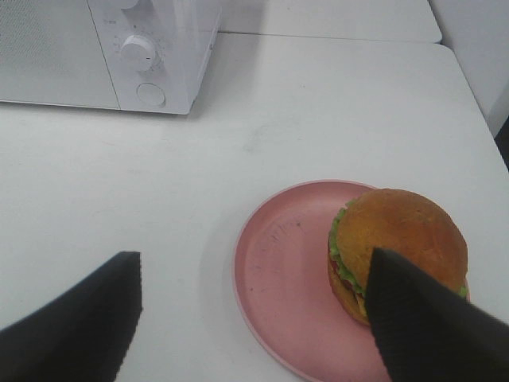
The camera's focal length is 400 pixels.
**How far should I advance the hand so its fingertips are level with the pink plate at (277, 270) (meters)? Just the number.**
0.232

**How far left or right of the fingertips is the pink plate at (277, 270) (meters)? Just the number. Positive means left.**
-0.028

